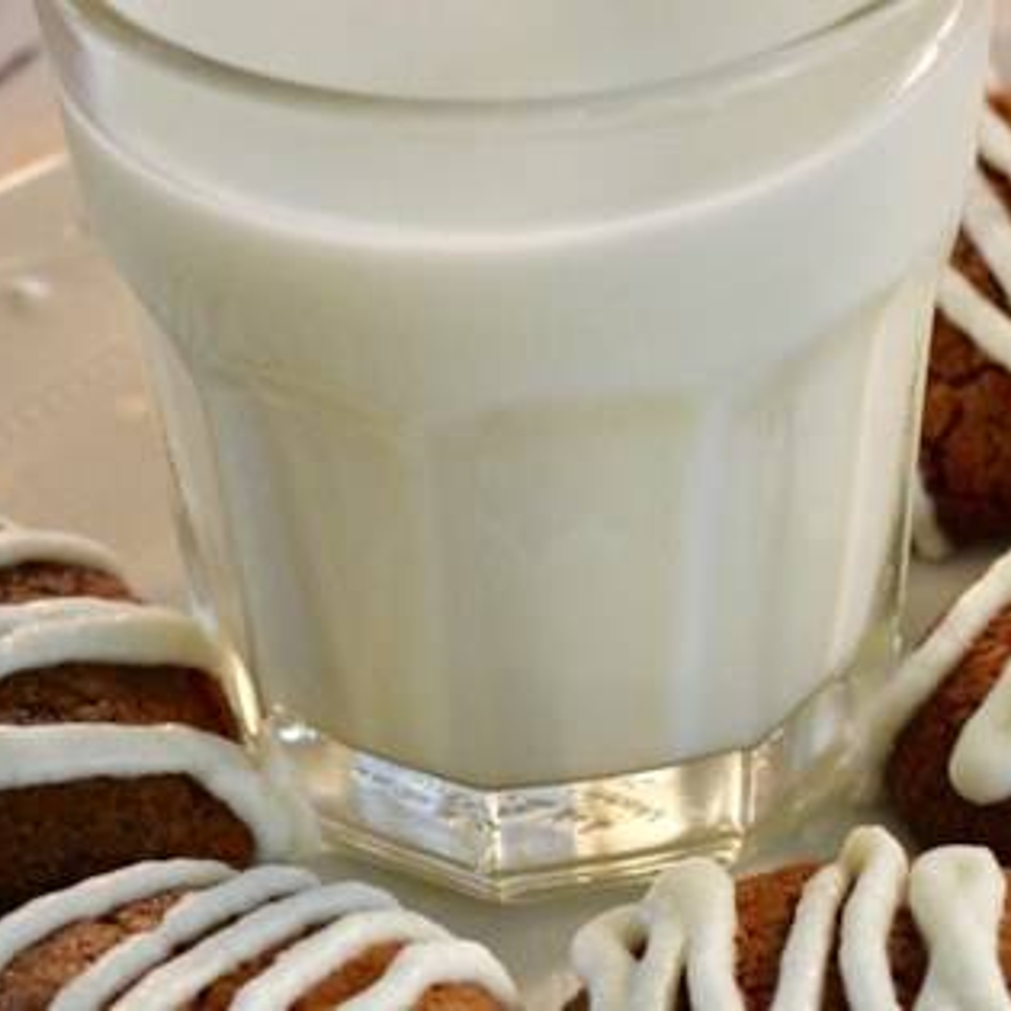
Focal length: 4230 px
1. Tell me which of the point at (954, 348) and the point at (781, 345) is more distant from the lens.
point at (954, 348)
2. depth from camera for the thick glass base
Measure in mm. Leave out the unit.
391
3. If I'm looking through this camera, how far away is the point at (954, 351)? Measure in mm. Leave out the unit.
409
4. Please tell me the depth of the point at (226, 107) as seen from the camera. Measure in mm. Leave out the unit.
341
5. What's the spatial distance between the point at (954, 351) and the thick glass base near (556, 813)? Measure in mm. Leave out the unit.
61
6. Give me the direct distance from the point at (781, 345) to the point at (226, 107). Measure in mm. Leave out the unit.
52
